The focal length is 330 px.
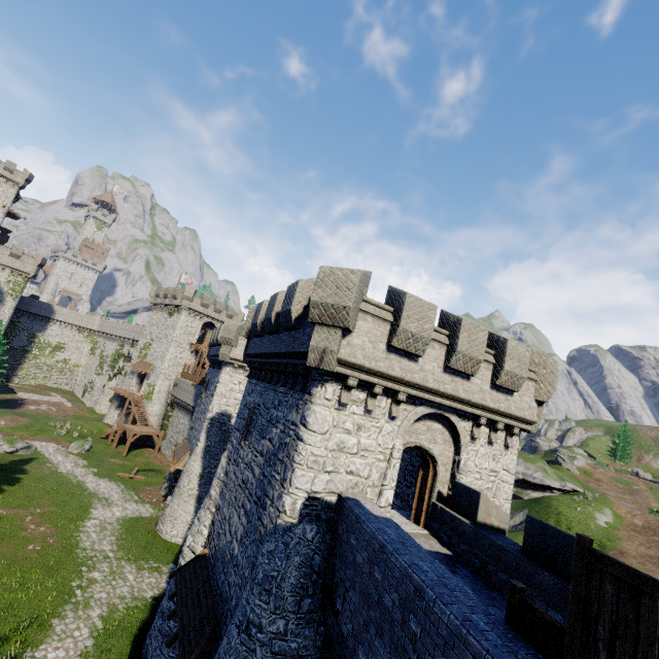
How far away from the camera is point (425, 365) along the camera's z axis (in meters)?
11.4

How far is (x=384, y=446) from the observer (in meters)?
11.0

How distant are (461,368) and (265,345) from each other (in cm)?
870

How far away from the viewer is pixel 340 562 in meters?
8.73

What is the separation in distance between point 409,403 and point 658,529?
166 ft

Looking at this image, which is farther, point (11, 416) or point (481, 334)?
point (11, 416)

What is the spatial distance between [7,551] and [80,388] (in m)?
57.0

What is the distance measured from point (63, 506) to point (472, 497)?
30.6 meters

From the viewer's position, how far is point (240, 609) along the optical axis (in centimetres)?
920

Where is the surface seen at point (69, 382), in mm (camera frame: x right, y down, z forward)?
(-53114, 10833, 67312)

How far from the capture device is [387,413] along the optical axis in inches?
440

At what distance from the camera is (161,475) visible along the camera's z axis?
36969mm

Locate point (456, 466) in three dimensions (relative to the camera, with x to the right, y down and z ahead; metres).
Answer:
(4.79, 5.18, 12.41)

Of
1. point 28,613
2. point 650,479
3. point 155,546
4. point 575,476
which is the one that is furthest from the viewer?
point 650,479

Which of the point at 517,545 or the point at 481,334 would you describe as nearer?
the point at 517,545

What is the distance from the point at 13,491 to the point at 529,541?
3540 centimetres

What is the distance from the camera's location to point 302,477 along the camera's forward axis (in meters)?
9.77

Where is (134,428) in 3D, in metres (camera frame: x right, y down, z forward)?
(-24.61, 12.53, 41.56)

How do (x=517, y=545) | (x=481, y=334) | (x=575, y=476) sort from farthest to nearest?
(x=575, y=476)
(x=481, y=334)
(x=517, y=545)

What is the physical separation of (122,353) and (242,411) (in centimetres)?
5532

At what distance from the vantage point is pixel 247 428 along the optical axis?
15.3 metres

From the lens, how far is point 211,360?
34.1 meters

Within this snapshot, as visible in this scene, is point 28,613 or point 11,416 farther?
point 11,416
